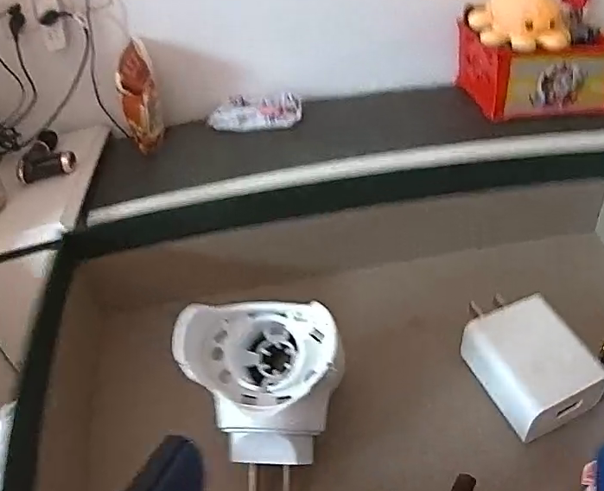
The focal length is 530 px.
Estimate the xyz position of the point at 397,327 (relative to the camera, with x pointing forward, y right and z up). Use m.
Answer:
(0.235, 0.043, -0.037)

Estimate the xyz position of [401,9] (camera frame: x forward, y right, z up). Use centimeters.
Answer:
(107.3, 19.9, 52.2)

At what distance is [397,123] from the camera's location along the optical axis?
104.0cm

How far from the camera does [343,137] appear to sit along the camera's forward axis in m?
1.01

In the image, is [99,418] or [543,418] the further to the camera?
[99,418]

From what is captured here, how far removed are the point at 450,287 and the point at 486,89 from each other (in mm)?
902

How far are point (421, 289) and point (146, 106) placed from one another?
36.18 inches

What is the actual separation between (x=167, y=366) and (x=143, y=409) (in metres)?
0.02

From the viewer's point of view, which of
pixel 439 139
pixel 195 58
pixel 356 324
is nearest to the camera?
pixel 356 324

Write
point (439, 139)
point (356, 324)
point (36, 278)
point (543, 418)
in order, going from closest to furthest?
point (543, 418), point (356, 324), point (36, 278), point (439, 139)

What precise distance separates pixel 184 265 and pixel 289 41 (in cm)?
95.9

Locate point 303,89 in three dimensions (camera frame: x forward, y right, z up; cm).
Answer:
(117.1, -0.4, 35.2)

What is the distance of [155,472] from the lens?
0.09 meters

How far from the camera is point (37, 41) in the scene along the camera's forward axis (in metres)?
0.99

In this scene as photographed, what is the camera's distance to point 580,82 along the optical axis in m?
0.98

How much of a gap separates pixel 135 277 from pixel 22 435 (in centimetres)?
10.3

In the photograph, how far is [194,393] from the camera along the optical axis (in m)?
0.22

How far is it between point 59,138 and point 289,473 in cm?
113.2

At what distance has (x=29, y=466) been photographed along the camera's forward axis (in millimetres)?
156

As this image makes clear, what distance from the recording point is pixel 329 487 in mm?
180

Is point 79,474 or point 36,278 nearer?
point 79,474

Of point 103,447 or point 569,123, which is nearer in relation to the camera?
point 103,447

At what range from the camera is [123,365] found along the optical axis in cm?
23.6
